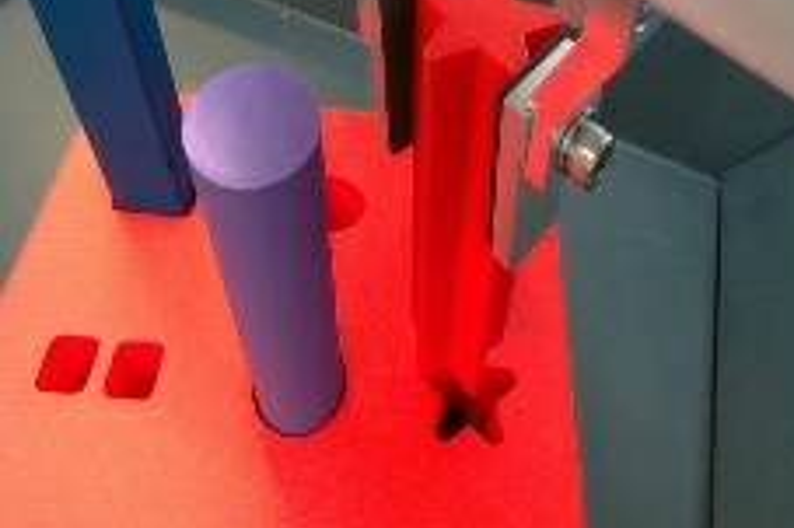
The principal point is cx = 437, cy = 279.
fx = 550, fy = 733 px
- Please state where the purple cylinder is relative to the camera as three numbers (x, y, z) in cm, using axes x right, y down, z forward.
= -4.3, -2.6, 12.9
